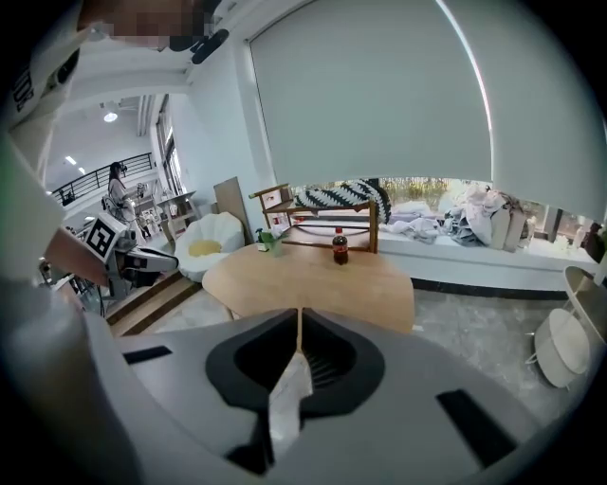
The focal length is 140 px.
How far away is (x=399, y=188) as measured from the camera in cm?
104.5

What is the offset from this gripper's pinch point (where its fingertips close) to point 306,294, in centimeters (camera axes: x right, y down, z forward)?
(2.4, 13.2, 38.0)

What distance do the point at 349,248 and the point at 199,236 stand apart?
5.666 feet

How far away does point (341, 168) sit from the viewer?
38.54 inches

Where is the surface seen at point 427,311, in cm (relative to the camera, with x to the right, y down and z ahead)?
(79.7, 44.4, 68.8)

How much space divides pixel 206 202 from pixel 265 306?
2.311m

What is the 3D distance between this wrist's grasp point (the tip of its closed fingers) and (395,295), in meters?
0.434

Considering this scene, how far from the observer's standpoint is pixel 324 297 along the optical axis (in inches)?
17.94

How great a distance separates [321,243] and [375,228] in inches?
12.55

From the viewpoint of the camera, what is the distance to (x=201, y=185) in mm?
1928

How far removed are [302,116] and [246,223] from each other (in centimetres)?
121.1

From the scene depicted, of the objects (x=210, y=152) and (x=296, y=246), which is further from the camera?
(x=210, y=152)

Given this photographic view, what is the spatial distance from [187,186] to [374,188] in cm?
324.7

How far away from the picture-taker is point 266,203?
4.385 ft

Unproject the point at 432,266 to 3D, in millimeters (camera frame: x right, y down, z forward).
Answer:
(857, 164, 741)

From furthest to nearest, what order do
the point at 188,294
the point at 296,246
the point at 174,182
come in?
1. the point at 174,182
2. the point at 188,294
3. the point at 296,246

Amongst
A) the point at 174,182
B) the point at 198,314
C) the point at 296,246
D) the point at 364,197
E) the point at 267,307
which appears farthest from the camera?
the point at 174,182

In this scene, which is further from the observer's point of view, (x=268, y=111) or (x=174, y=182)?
(x=174, y=182)

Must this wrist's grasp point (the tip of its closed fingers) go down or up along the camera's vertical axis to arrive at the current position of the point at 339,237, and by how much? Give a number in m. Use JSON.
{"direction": "up", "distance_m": 0.070}

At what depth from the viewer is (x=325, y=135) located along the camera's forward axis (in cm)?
92.2

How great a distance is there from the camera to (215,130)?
1.229 meters

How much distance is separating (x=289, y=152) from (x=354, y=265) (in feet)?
3.614

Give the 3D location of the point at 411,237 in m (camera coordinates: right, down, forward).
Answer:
(0.684, -0.027, 0.774)

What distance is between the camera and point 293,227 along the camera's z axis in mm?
1201

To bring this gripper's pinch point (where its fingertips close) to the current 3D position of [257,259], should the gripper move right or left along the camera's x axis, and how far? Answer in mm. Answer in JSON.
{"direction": "left", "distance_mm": 244}

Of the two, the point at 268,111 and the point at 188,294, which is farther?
the point at 188,294

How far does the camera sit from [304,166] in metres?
1.134
